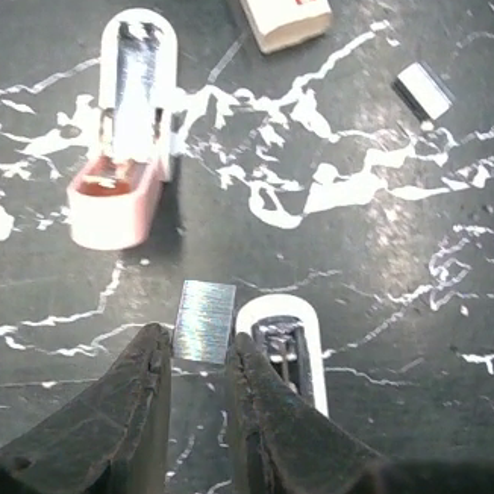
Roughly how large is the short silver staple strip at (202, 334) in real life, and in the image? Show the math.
Actual size: about 1.9 cm
Edge pixels: (198, 363), (211, 283)
Size in pixels = sqrt((211 - 198)^2 + (363 - 283)^2) = 81 px
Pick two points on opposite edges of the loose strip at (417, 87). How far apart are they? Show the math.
Actual size: about 2.3 cm
Edge pixels: (402, 70), (442, 115)
Size in pixels = sqrt((442 - 402)^2 + (115 - 70)^2) = 60 px
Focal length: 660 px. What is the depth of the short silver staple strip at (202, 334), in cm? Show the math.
Depth = focal length * actual size / size in pixels = 660 * 1.9 / 81 = 15.5 cm
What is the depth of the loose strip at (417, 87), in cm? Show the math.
Depth = focal length * actual size / size in pixels = 660 * 2.3 / 60 = 25.3 cm
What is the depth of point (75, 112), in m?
0.25
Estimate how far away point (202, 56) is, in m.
0.25
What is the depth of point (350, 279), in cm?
24.9
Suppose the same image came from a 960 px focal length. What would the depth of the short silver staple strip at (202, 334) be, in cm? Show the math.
Depth = focal length * actual size / size in pixels = 960 * 1.9 / 81 = 22.5 cm
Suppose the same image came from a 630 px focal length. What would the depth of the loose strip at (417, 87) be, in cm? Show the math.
Depth = focal length * actual size / size in pixels = 630 * 2.3 / 60 = 24.1 cm
